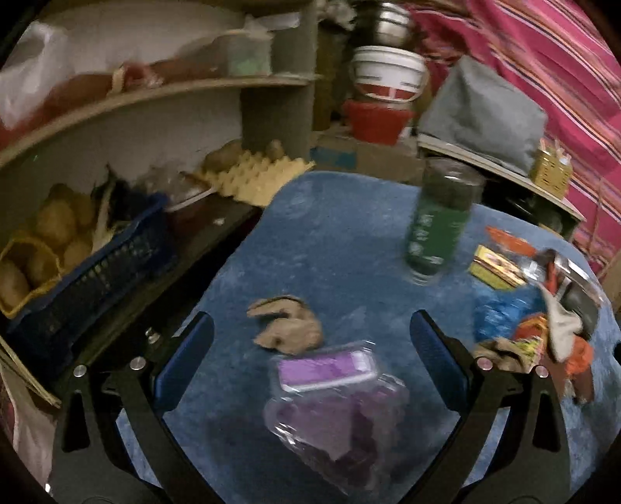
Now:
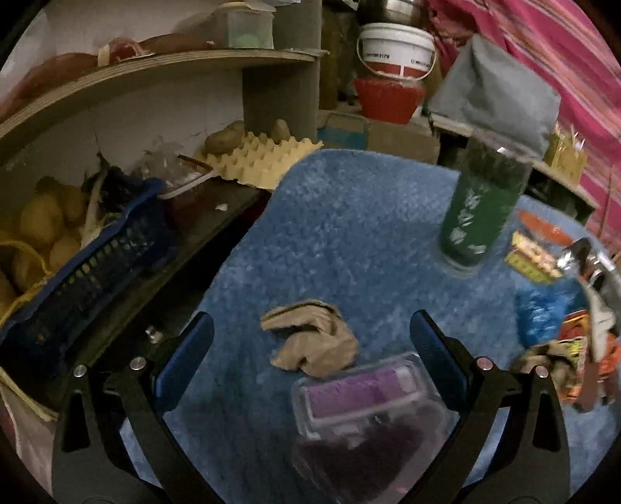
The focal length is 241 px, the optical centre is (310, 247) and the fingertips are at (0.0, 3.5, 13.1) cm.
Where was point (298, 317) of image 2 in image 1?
[275, 307]
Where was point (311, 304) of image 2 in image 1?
[285, 297]
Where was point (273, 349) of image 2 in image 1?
[256, 334]
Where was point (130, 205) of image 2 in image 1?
[139, 216]
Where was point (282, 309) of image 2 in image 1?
[263, 302]
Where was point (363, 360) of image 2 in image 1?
[326, 344]
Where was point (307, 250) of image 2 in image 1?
[289, 260]
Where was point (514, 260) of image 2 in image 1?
[476, 270]
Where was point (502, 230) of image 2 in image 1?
[458, 243]
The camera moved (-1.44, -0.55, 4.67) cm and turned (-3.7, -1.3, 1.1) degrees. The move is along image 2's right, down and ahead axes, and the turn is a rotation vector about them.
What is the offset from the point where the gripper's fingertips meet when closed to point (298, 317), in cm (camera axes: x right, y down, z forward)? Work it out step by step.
In image 1: (275, 307)
Lens distortion: small
Corrected for the turn = (275, 307) rotated by (3.7, 1.3, -1.1) degrees = (282, 291)
Shift in y = 291 − 317 = -26 px
Pixels from centre = 291 − 247 = 44 px
Depth = (focal length × move down − pixels from centre × move ahead) / shift = (241 × (-0.55) − 44 × 4.67) / (-26) = (-132.55 − 205.48) / (-26) = -338.03 / (-26) = 13.0 cm
Right of the camera = (x − centre x) × depth / focal length = (298 − 310) × 13.0 / 241 = -0.6 cm
Down from the camera = (y − centre y) × depth / focal length = (317 − 247) × 13.0 / 241 = 3.8 cm
From the fingertips = (right, down, depth) − fingertips = (-0.6, 3.8, 13.0) − (0.0, 3.5, 13.1) = (-0.6, 0.3, -0.1) cm
Between the fingers? yes
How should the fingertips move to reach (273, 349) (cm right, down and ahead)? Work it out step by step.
In image 1: (256, 334)
Lens distortion: small
Corrected for the turn = (256, 334) rotated by (3.7, 1.3, -1.1) degrees = (264, 317)
Shift in y = 317 − 349 = -32 px
Pixels from centre = 317 − 247 = 70 px
Depth = (focal length × move down − pixels from centre × move ahead) / shift = (241 × (-0.55) − 70 × 4.67) / (-32) = (-132.55 − 326.9) / (-32) = -459.45 / (-32) = 14.4 cm
Right of the camera ≈ -2.4 cm
Down from the camera ≈ 6.6 cm
From the fingertips = (right, down, depth) − fingertips = (-2.4, 6.6, 14.4) − (0.0, 3.5, 13.1) = (-2.4, 3.1, 1.3) cm
Between the fingers? no
